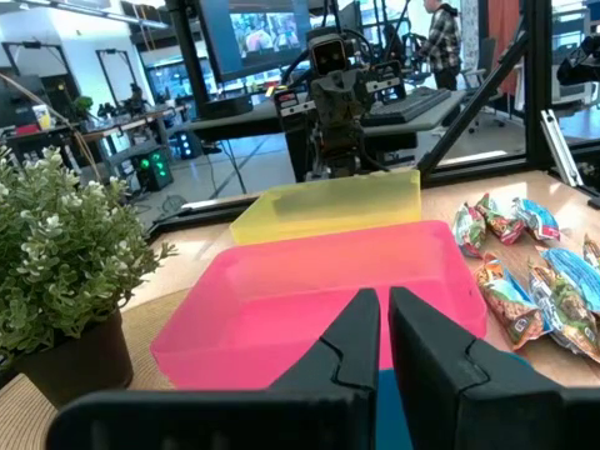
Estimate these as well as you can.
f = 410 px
The spot at (176, 236) appears at a camera distance of 77.5 cm.
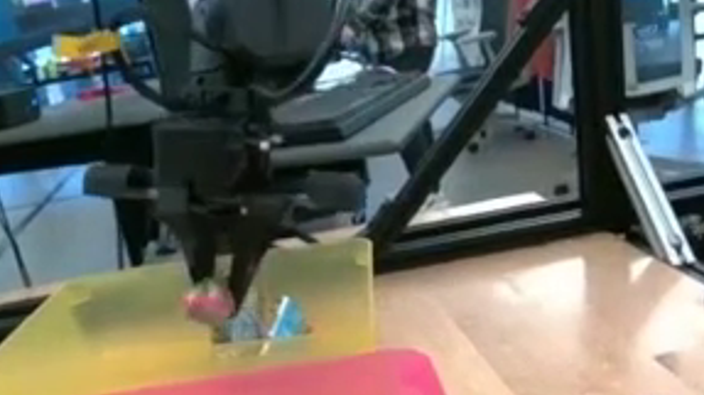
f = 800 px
The spot at (396, 172) appears at a camera distance of 104.9 cm.
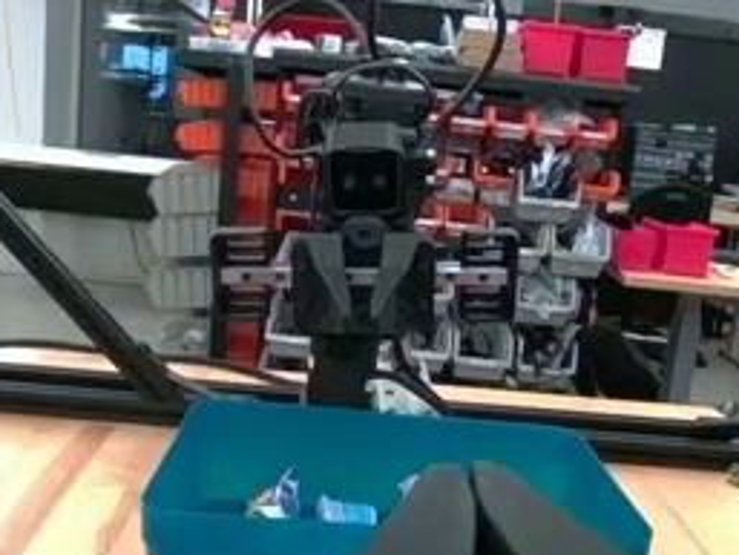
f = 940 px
The spot at (507, 343) appears at a camera distance of 221.9 cm.
